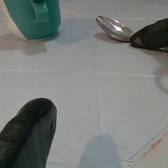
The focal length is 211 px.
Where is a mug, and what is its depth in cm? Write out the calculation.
Pixel: (29, 6)
Edge pixels: (2, 8), (59, 8)
Apparent size = 59 - 2 = 57 px
Real size: about 7.1 cm
Depth = focal length * real size / apparent size = 211 * 7.1 / 57 = 26.3 cm
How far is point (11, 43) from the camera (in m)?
0.30
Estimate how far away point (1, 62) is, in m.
0.25
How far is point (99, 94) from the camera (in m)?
0.19
